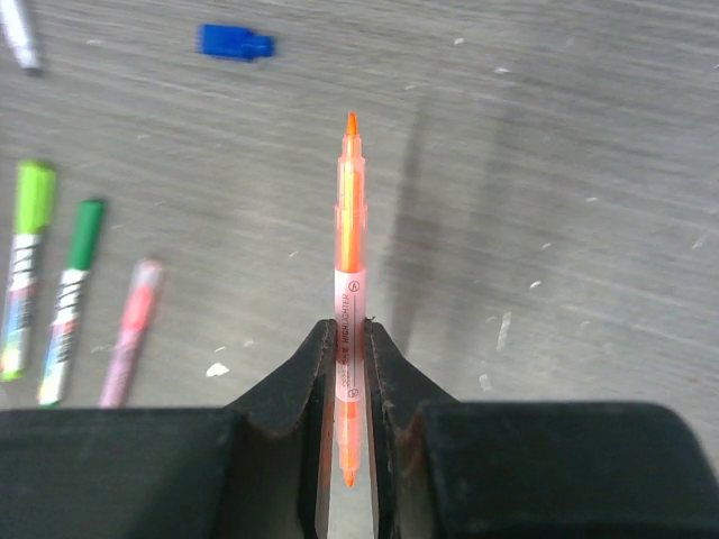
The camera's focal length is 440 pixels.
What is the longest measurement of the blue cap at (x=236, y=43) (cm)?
3.7cm
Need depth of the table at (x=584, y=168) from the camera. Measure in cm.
17.8cm
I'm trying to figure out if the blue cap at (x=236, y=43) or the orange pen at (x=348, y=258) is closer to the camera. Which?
The orange pen
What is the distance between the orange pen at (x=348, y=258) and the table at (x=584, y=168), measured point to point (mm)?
113mm
